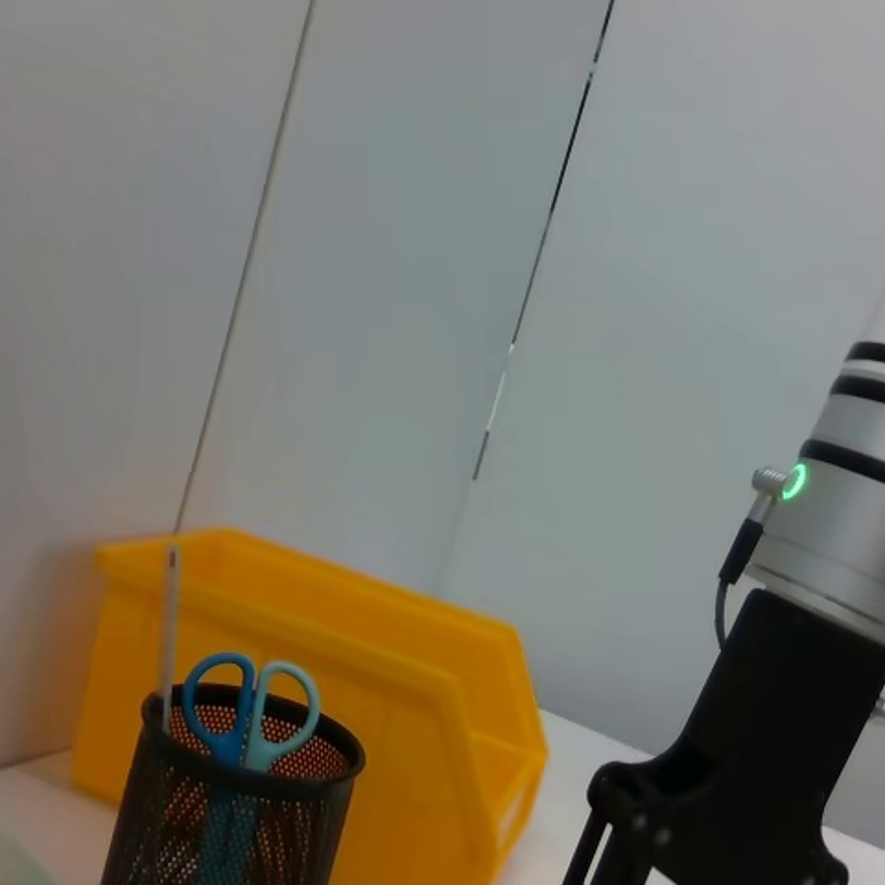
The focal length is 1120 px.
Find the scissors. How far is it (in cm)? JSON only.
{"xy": [229, 828], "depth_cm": 36.7}
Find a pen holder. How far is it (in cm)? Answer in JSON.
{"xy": [275, 825], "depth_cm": 36.9}
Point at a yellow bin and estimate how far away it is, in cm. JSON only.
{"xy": [426, 677], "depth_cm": 47.7}
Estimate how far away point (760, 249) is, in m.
0.89
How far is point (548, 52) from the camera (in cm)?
84.6
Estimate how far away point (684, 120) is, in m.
0.90
